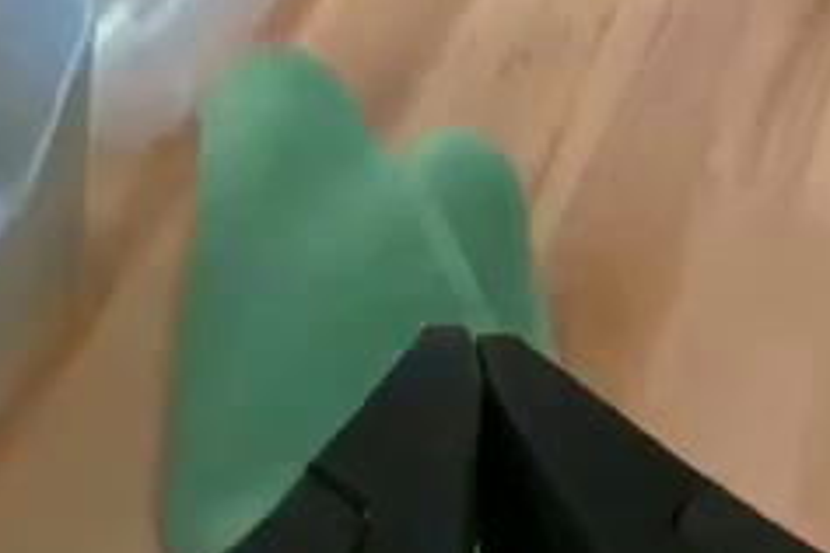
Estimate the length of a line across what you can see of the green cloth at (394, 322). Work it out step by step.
Actual size ~ 9.3 cm
Opposite edges: (185, 305), (548, 336)
Size in pixels = sqrt((548 - 185)**2 + (336 - 305)**2) = 364 px
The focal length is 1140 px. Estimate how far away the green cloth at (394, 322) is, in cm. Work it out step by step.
Distance = focal length * actual size / size in pixels = 1140 * 9.3 / 364 = 29.1 cm
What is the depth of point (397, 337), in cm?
27.7
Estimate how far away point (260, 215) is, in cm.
28.8
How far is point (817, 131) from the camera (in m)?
0.361
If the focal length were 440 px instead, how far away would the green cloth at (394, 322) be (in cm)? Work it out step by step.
Distance = focal length * actual size / size in pixels = 440 * 9.3 / 364 = 11.2 cm
